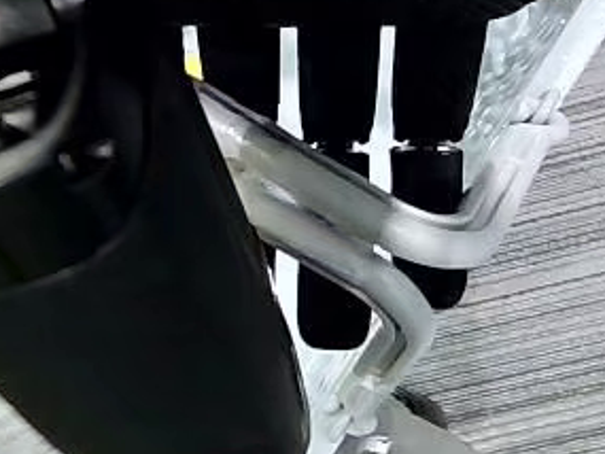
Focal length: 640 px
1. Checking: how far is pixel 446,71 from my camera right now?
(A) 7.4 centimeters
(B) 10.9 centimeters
B
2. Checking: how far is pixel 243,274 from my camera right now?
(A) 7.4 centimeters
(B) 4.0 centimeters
A
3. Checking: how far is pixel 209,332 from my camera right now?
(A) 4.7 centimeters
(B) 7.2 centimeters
B
